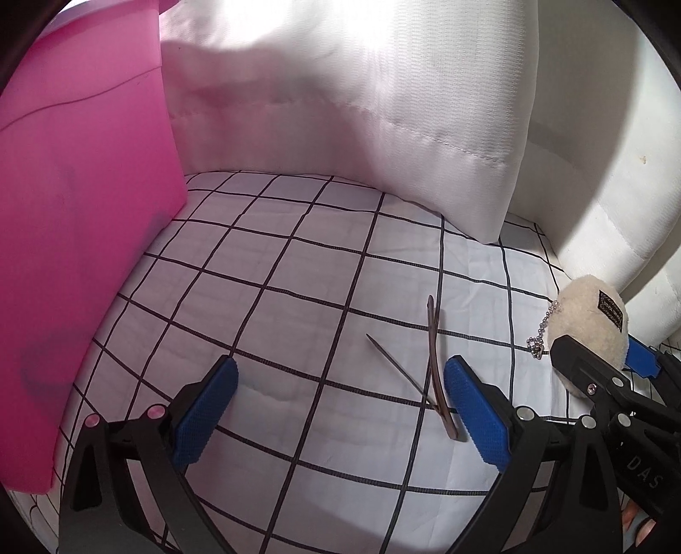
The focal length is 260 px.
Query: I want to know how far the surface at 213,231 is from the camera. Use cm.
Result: 16.8 cm
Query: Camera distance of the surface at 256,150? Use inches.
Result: 8.0 in
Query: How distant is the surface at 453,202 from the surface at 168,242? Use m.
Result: 0.202 m
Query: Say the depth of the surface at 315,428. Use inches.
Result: 3.9 in
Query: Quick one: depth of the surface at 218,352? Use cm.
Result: 11.8 cm
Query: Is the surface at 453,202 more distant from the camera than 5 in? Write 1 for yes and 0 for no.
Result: 1
